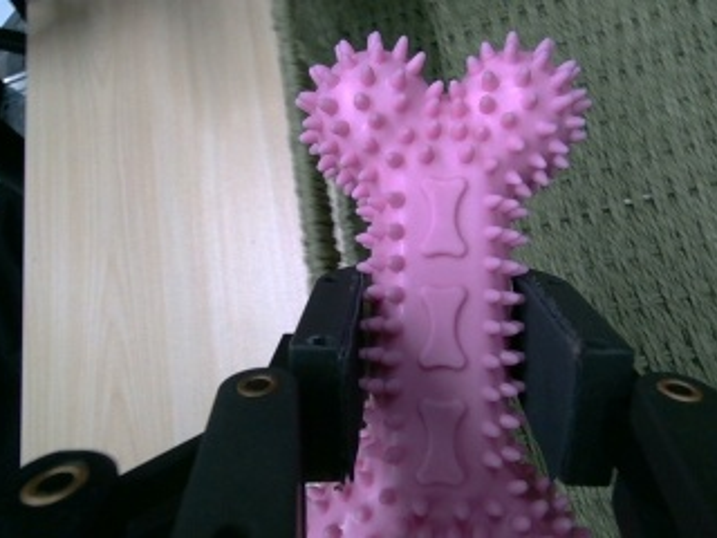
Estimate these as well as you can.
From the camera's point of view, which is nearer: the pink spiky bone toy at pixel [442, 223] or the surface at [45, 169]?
the pink spiky bone toy at pixel [442, 223]
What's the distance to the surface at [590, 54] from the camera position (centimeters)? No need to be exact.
26 centimeters
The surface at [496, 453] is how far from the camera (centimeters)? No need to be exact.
7 centimeters
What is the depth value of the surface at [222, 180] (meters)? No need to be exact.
0.32 meters
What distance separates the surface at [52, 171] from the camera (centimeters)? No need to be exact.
36 centimeters
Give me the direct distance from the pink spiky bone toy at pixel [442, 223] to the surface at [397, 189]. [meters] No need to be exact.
0.01 meters
